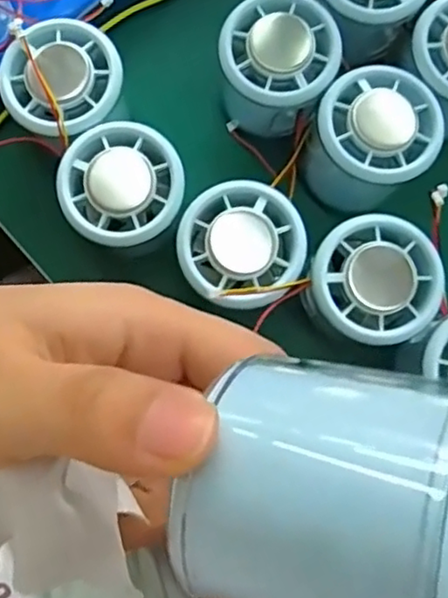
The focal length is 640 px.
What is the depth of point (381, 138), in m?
0.290
